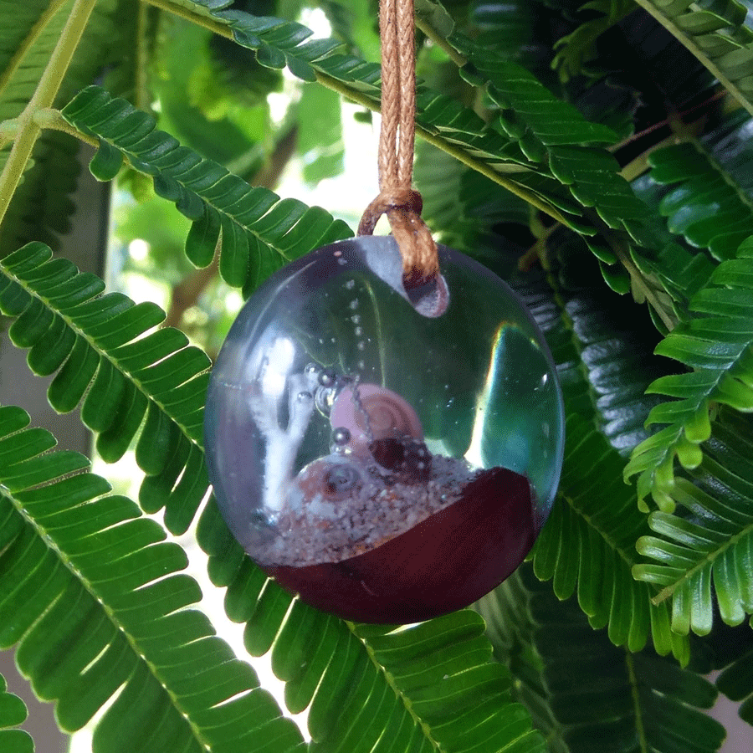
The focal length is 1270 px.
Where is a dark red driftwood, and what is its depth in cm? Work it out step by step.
Pixel: (428, 558)
Edges: (315, 606), (534, 515)
Size in pixels = sqrt((534 - 315)^2 + (606 - 515)^2) = 237 px
Real size ≈ 2.6 cm
Distance from the camera = focal length * real size / size in pixels = 1270 * 2.6 / 237 = 13.9 cm
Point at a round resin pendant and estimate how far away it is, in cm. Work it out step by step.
Pixel: (386, 433)
Edges: (342, 243), (426, 617)
Size in pixels = sqrt((426 - 342)^2 + (617 - 243)^2) = 383 px
Real size ≈ 4.1 cm
Distance from the camera = focal length * real size / size in pixels = 1270 * 4.1 / 383 = 13.6 cm
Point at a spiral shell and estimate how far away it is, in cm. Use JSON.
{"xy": [374, 414], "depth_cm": 13.2}
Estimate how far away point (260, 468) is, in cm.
13.6
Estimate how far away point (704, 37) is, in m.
0.18
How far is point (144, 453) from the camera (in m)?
0.17
